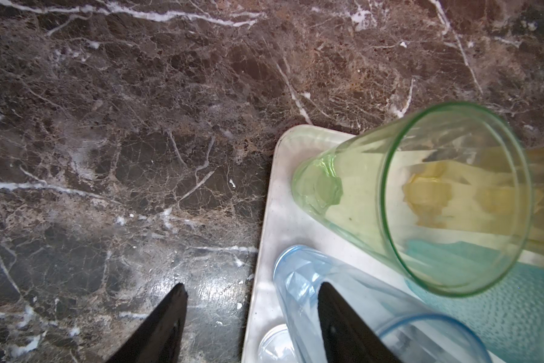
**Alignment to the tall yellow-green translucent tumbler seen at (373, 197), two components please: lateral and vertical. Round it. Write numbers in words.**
Right five centimetres / up four centimetres.

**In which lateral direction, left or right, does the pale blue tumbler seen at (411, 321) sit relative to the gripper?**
Right.

